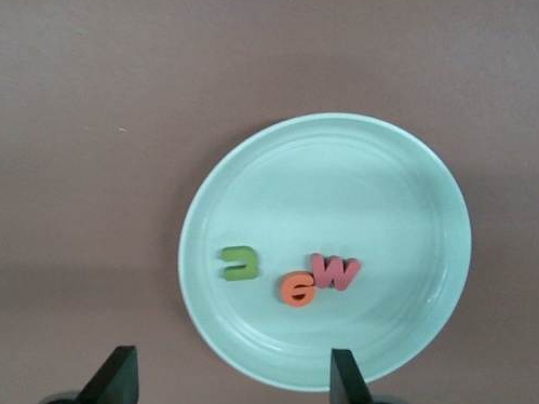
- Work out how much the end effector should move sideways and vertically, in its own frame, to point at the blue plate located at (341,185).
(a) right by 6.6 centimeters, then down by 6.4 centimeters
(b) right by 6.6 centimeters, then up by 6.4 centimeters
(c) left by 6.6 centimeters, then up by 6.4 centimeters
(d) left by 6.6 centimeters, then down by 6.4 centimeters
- (b)
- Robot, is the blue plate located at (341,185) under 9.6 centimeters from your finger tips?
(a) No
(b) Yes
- (a)
